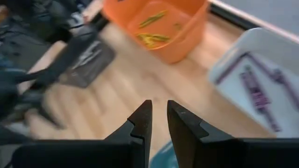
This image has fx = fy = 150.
Q1. Right or left: which way to slide the gripper toward the white bin @ <262, 79>? Format: JSON
A1. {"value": "right"}

Q2. How far does the camera sit from the white bin @ <262, 79>? Answer in inches. Round it. Format: JSON
A2. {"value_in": 12}

